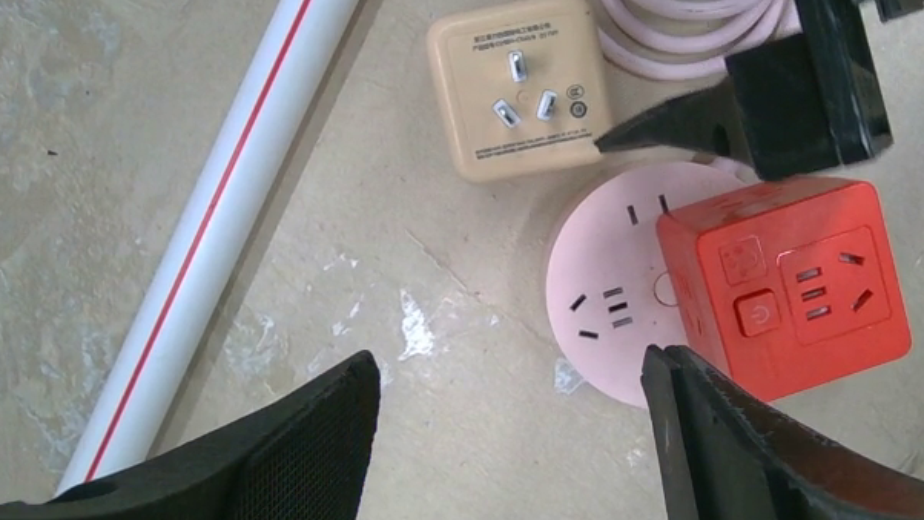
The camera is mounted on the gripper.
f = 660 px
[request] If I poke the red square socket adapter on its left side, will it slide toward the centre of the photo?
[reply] No
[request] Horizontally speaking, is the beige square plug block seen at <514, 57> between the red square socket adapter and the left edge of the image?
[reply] Yes
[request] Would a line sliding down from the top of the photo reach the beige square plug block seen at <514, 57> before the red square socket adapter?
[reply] Yes
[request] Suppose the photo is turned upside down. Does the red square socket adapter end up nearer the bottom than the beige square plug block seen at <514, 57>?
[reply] No
